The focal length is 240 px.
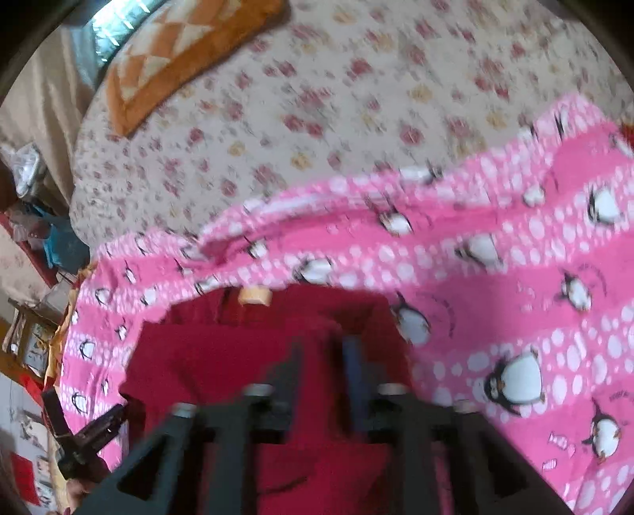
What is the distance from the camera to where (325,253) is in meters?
0.28

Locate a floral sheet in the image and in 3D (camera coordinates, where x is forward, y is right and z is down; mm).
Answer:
[317,99], at (241, -3, -224)

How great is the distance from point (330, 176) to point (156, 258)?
1.214 feet

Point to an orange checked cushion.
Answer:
(186, 52)

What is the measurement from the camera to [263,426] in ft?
0.21

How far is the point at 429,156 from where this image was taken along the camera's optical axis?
0.24m

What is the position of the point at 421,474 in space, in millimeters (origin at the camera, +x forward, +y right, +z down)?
(41, 25, 47)

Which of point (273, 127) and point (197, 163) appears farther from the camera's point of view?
point (197, 163)

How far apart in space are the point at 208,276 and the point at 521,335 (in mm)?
414

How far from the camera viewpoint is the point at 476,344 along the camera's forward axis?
164 millimetres

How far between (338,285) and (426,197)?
139 millimetres

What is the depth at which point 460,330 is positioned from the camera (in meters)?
0.18

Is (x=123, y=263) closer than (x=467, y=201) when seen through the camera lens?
No

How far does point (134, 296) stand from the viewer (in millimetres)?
438

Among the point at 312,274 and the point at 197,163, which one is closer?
the point at 312,274

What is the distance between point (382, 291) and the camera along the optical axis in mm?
233

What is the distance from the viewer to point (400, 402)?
0.07 m

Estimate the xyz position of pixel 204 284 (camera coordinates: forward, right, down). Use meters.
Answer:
(0.364, -0.185, 0.006)

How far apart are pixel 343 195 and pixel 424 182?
3.59 inches

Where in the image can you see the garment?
[246, 356]
